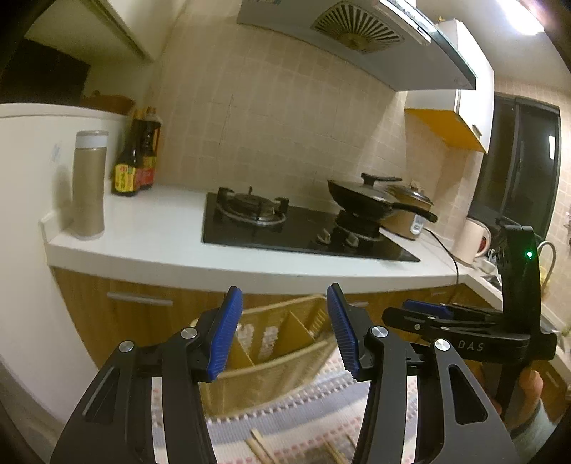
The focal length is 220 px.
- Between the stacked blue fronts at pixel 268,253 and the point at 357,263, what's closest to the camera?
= not in this picture
- Locate a striped woven cloth and estimate the distance from the camera (centimetres).
= 311,396, 28.1 cm
- Where in the image do you see any wooden cabinet fronts, and how far from the camera (in centimetres)?
= 143,321, 36.9 cm
